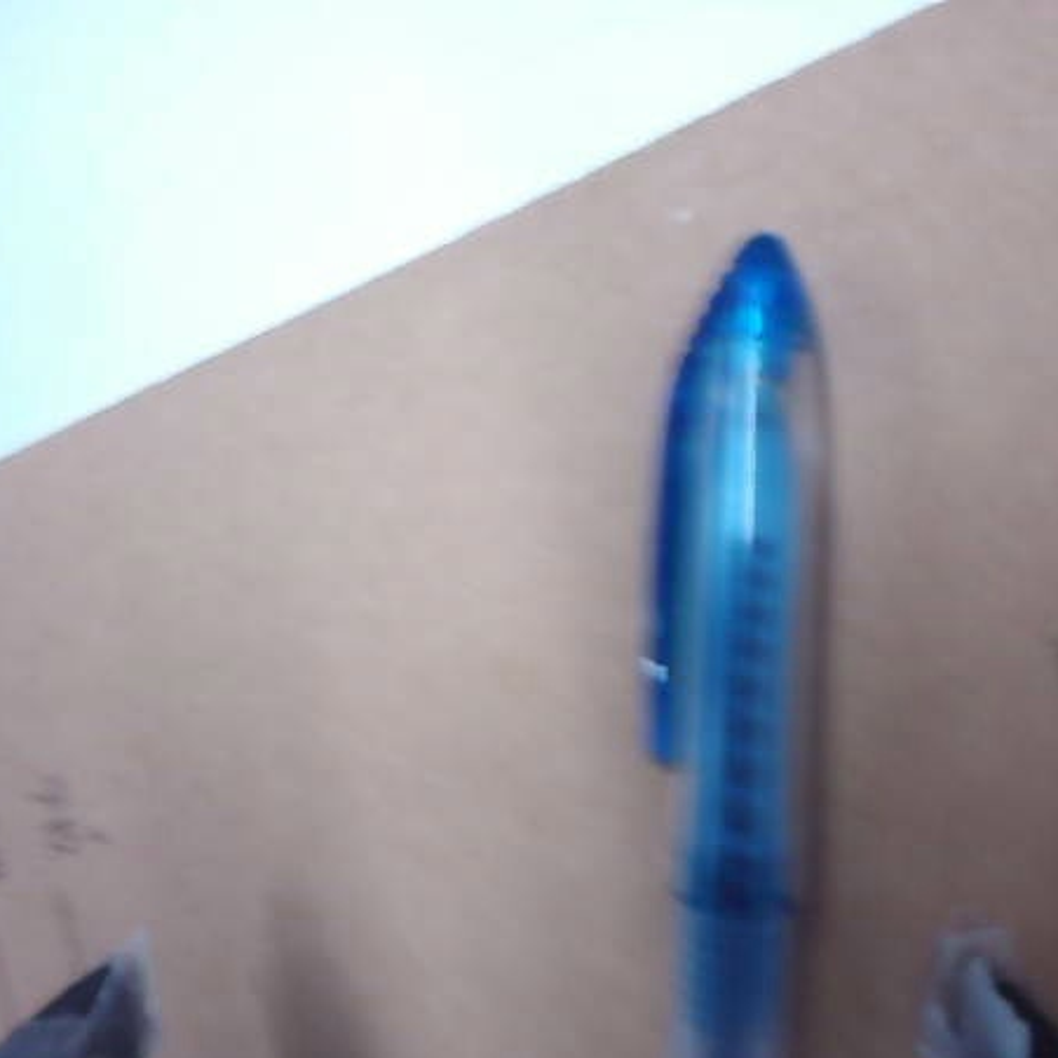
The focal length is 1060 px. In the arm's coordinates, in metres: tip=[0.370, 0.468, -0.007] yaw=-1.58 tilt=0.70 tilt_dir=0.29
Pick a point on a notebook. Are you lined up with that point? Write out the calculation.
Notebook: at (334, 707)
Going straight down, the gripper lands at: (612, 907)
Error right in the image ≈ -0.037 m
Error up in the image ≈ 0.022 m
Image right, in the arm's axes = (cos(yaw), sin(yaw)) = (cos(-1.58), sin(-1.58)) = (-0.009, -1.000)
Image up, in the arm's axes = (-sin(yaw), cos(yaw)) = (1.000, -0.009)
Move = error right × image right + error up × image up = -0.037 × (-0.009, -1.000) + 0.022 × (1.000, -0.009) = (0.022, 0.037) m
Target = tip + move = (0.370, 0.468) + (0.022, 0.037) = (0.392, 0.505) m
Length of the move = √(0.022² + 0.037²) = 0.043 m
Lined up (within 0.02 m)? 0.043 ≥ 0.02, so no
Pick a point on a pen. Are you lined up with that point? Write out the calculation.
Pen: at (742, 707)
Going straight down, the gripper lands at: (612, 907)
Error right in the image ≈ 0.016 m
Error up in the image ≈ 0.023 m
Image right, in the arm's axes = (cos(yaw), sin(yaw)) = (cos(-1.58), sin(-1.58)) = (-0.009, -1.000)
Image up, in the arm's axes = (-sin(yaw), cos(yaw)) = (1.000, -0.009)
Move = error right × image right + error up × image up = 0.016 × (-0.009, -1.000) + 0.023 × (1.000, -0.009) = (0.023, -0.016) m
Target = tip + move = (0.370, 0.468) + (0.023, -0.016) = (0.393, 0.452) m
Length of the move = √(0.023² + (-0.016)²) = 0.028 m
Lined up (within 0.02 m)? 0.028 ≥ 0.02, so no
